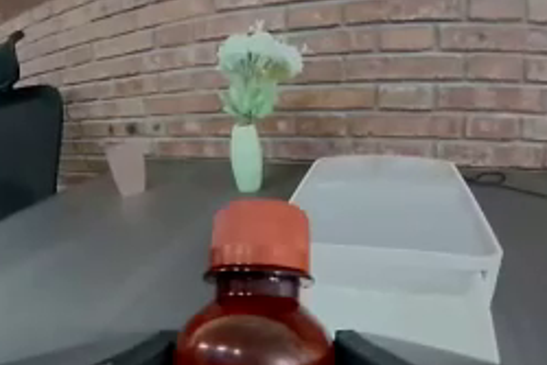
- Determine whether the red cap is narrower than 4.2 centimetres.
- yes
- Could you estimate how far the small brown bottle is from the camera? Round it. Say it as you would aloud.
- seven centimetres
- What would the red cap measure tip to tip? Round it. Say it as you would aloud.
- three centimetres
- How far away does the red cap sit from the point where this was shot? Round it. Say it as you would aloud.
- nine centimetres
